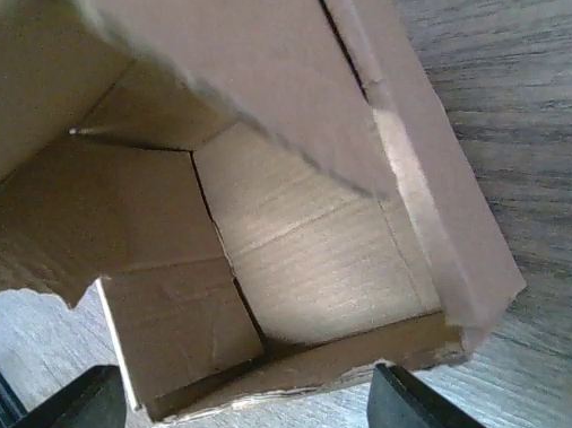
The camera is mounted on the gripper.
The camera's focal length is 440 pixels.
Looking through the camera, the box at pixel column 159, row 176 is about 16 centimetres away.
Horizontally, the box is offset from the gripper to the left.
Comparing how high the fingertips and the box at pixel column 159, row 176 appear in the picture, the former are lower.
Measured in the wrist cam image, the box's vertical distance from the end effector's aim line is 2 centimetres up.
